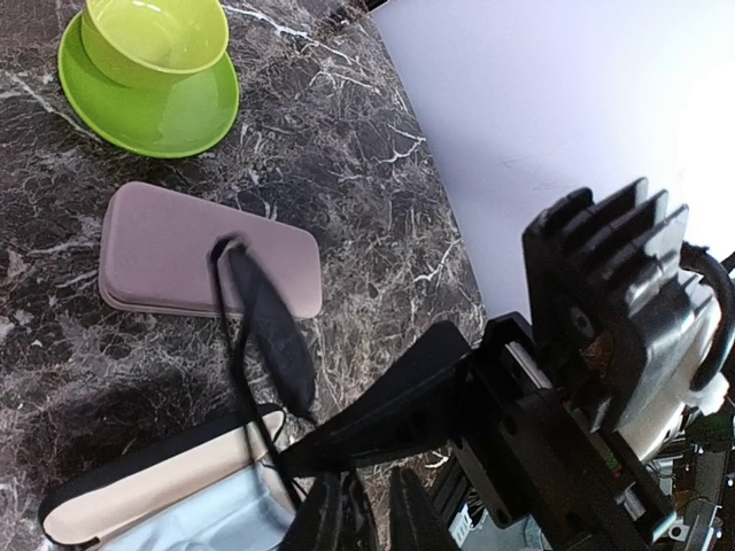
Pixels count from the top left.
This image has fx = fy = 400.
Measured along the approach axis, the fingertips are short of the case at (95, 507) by 1.9 centimetres.
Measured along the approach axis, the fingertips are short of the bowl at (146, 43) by 21.9 centimetres.
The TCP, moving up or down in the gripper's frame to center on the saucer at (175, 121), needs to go 8.9 centimetres up.
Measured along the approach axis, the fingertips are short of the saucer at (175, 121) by 21.2 centimetres.
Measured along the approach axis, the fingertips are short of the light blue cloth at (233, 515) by 6.7 centimetres.
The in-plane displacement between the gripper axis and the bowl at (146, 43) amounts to 16.3 centimetres left and 15.4 centimetres up.
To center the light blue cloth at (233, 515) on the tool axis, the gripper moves 8.1 centimetres left and 13.5 centimetres down.
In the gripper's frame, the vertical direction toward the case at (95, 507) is down.
